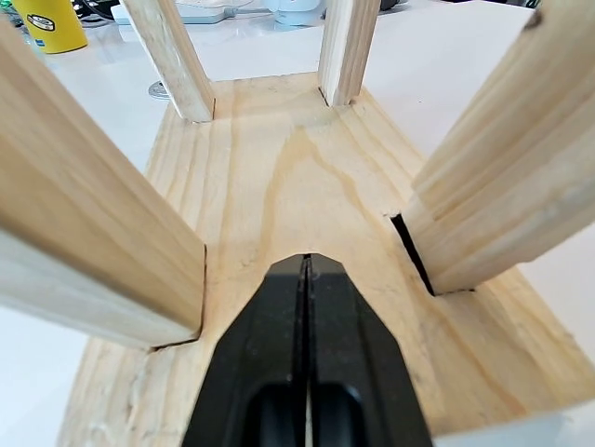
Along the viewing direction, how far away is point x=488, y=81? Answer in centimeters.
Roughly 7.7 cm

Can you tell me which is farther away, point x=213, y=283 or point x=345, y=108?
Point x=345, y=108

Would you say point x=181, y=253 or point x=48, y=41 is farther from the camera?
Point x=48, y=41

